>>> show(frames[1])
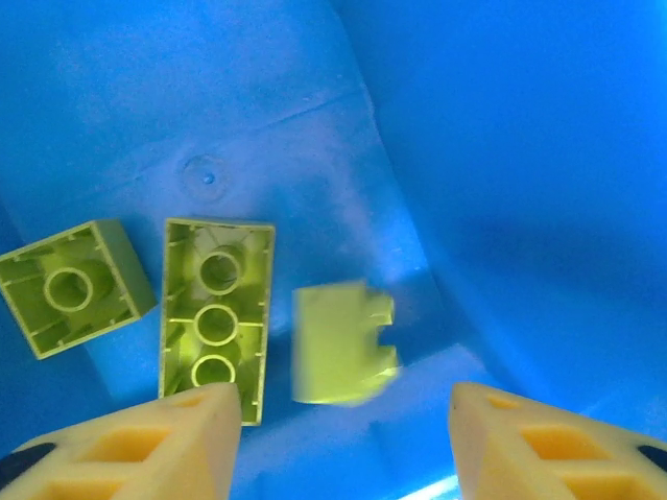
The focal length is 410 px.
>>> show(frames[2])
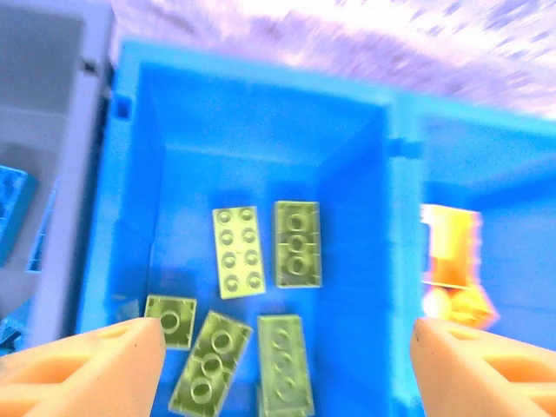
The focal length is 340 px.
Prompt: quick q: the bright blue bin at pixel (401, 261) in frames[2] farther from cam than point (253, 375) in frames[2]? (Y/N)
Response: N.

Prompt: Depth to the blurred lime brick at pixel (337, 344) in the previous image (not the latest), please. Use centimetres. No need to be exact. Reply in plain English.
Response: The range from the camera to the blurred lime brick at pixel (337, 344) in the previous image (not the latest) is 12 centimeters.

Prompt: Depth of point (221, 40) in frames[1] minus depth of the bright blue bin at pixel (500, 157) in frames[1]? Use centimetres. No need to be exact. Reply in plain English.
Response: How much farther point (221, 40) in frames[1] is than the bright blue bin at pixel (500, 157) in frames[1] from the camera: 6 centimeters.

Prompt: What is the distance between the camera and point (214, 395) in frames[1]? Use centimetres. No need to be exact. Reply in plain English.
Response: Point (214, 395) in frames[1] has a depth from the camera of 8 centimeters.

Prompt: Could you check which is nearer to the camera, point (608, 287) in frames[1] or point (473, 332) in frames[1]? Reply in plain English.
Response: Between point (608, 287) in frames[1] and point (473, 332) in frames[1], the one that comes first in depth is point (608, 287) in frames[1].

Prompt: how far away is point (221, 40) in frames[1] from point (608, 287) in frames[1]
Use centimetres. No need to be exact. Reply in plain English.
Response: In the real scene, point (608, 287) in frames[1] and point (221, 40) in frames[1] are separated by 13 centimeters, point to point.

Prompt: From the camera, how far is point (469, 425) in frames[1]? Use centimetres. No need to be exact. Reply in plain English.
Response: The z-distance from the camera to point (469, 425) in frames[1] is 8 centimeters.

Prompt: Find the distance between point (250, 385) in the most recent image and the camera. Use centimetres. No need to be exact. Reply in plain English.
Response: The image puts point (250, 385) in the most recent image at a depth of 25 centimeters.

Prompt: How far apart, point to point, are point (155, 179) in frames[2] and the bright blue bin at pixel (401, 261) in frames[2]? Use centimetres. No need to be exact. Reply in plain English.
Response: The segment joining point (155, 179) in frames[2] and the bright blue bin at pixel (401, 261) in frames[2] has a length of 17 centimeters.

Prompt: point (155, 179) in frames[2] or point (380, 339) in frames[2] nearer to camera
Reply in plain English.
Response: Between point (155, 179) in frames[2] and point (380, 339) in frames[2], the one that comes first in depth is point (380, 339) in frames[2].

